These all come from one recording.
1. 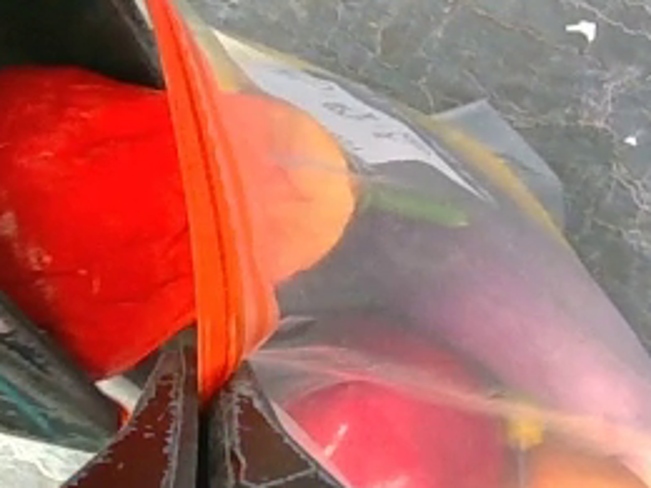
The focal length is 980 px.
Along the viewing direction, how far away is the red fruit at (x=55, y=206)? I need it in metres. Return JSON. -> {"value_m": 0.155}
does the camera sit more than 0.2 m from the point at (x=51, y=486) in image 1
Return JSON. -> {"value": true}
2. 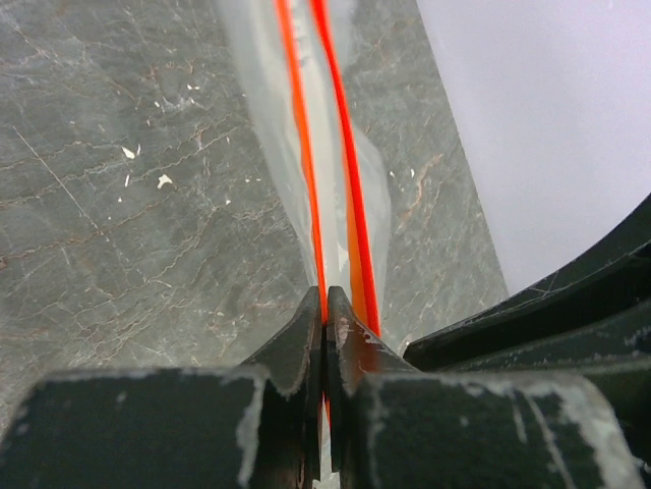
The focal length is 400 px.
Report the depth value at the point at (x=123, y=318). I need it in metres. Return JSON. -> {"value_m": 0.214}
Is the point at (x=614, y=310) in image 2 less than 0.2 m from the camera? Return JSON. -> {"value": true}
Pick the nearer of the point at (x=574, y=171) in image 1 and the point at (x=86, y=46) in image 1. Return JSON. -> {"value": "point at (x=86, y=46) in image 1"}
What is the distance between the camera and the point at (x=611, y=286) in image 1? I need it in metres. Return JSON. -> {"value_m": 0.374}
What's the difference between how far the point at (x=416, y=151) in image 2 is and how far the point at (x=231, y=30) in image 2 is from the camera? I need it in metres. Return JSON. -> {"value_m": 0.187}
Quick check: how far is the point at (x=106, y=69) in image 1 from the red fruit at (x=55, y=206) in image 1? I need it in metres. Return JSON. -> {"value_m": 0.033}
